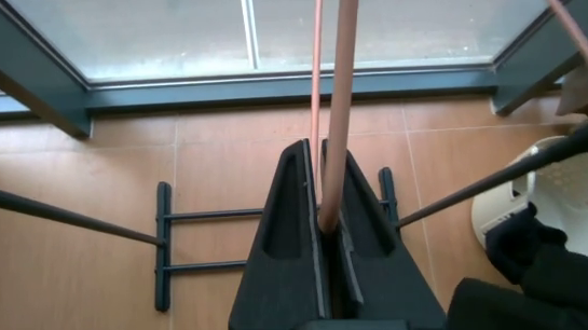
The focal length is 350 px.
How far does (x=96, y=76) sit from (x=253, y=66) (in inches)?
21.26

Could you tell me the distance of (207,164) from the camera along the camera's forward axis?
1.20 meters

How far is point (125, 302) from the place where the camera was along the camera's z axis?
41.01 inches

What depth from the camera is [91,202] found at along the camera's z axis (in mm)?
1138

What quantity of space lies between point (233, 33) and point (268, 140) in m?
0.37

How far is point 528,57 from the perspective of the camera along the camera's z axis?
111.9 cm

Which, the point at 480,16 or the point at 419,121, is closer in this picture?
the point at 480,16

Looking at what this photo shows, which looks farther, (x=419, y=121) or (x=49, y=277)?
(x=419, y=121)

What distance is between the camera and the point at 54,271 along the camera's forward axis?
106.1cm

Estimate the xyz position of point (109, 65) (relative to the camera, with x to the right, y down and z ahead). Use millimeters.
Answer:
(-612, -332, 1158)

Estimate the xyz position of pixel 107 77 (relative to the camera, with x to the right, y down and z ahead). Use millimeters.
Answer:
(-648, -306, 1212)

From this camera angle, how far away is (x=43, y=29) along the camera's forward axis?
3.190 feet

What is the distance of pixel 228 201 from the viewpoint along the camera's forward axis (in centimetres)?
115.7

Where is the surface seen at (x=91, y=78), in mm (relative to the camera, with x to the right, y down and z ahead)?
(-699, -300, 1200)

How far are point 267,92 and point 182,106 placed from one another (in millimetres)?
301

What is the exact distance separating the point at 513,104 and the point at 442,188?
1.280 feet

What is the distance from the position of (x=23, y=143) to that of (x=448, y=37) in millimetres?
1480

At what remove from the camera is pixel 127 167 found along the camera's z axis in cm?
118.3

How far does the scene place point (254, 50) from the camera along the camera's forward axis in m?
1.14

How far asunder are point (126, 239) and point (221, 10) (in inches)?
29.71
